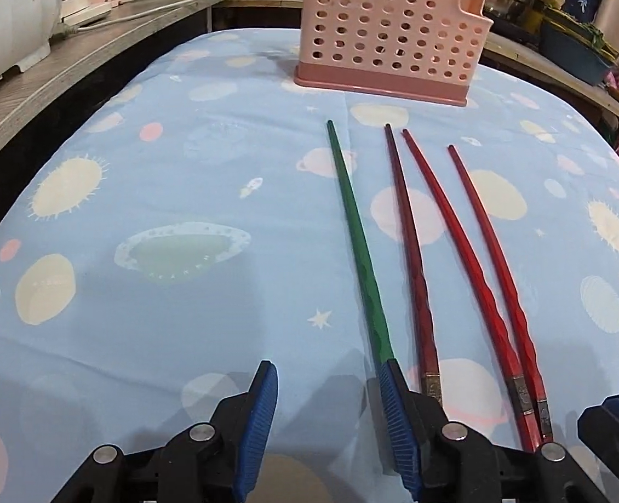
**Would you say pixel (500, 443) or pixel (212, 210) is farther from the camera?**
Pixel (212, 210)

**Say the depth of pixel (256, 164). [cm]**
21.5 cm

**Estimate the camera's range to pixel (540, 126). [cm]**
31.9 cm

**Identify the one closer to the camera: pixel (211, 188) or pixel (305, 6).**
Pixel (211, 188)

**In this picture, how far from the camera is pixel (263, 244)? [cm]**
17.4 cm

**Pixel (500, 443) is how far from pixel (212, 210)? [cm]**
19.0 cm

